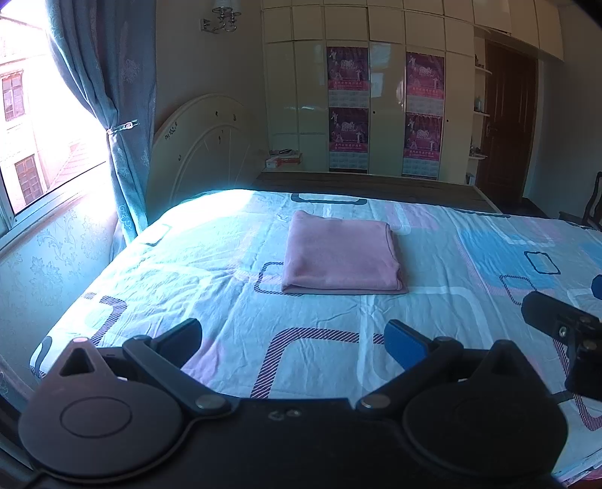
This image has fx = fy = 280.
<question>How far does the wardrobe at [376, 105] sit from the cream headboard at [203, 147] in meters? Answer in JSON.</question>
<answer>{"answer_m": 1.8}</answer>
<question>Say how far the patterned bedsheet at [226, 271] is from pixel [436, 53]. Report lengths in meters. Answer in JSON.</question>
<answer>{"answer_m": 2.8}</answer>
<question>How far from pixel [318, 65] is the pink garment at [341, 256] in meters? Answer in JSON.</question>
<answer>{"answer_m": 2.4}</answer>
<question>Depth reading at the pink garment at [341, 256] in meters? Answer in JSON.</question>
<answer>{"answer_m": 0.6}</answer>
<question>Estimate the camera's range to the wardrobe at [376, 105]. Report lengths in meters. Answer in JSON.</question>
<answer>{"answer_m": 2.3}</answer>
